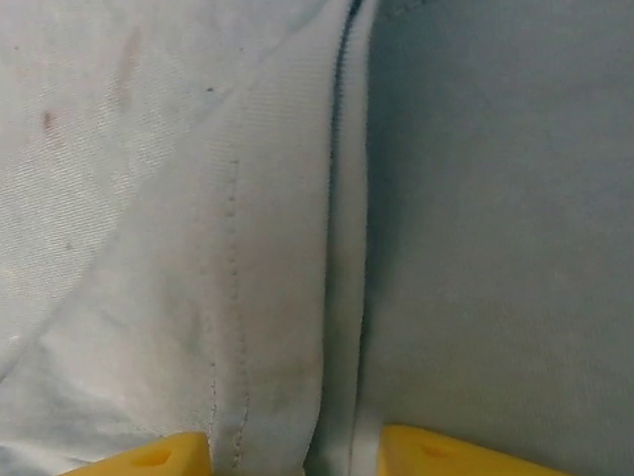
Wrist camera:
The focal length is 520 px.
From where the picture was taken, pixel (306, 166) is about 3 inches away.
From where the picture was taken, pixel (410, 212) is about 3 inches away.
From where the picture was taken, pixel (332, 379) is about 4 inches away.
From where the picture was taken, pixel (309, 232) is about 3 inches away.
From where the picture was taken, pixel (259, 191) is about 3 inches away.
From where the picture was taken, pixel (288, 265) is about 3 inches away.
